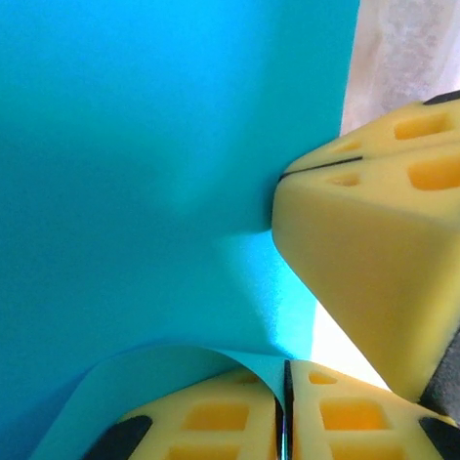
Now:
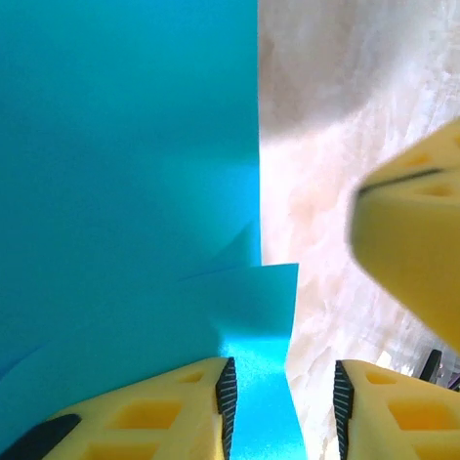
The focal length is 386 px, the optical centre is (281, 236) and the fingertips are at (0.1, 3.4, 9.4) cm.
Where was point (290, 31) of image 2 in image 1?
[398, 25]
